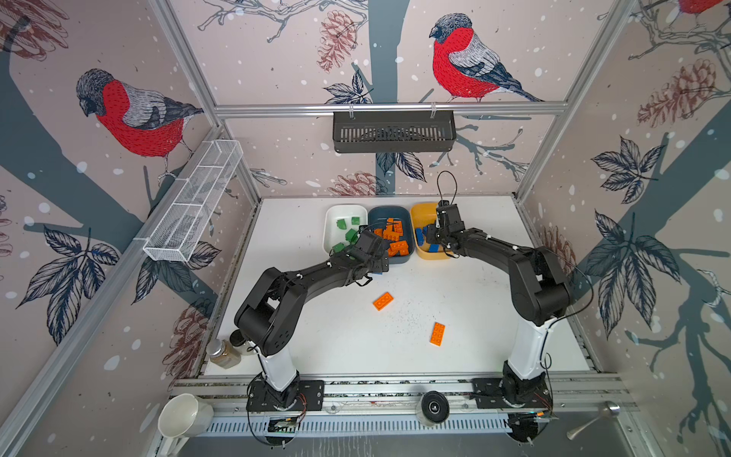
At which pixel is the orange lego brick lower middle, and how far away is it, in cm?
(401, 246), 104.1 cm
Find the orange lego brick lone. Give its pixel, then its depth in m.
(438, 329), 0.856 m
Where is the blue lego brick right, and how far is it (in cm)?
(420, 244), 105.4 cm
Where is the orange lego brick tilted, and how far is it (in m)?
(385, 299), 0.920 m
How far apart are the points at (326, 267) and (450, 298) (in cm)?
50.7
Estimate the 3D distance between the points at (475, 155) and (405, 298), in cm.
64.4
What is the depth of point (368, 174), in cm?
120.0
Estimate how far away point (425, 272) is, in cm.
100.1
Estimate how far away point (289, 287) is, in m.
0.515
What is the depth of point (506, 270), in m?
0.592
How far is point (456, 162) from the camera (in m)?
1.160
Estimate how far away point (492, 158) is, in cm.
114.3
